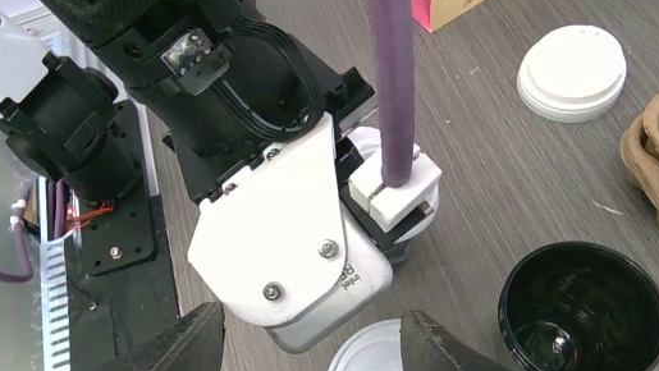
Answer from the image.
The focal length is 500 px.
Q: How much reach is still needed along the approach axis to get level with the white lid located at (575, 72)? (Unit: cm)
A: About 33.0 cm
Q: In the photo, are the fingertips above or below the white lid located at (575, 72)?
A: Below
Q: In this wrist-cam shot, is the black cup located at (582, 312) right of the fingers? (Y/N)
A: Y
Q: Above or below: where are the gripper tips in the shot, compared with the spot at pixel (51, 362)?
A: Above
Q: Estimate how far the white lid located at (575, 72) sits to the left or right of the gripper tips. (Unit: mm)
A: 229 mm to the right
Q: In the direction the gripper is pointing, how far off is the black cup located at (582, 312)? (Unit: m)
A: About 0.109 m
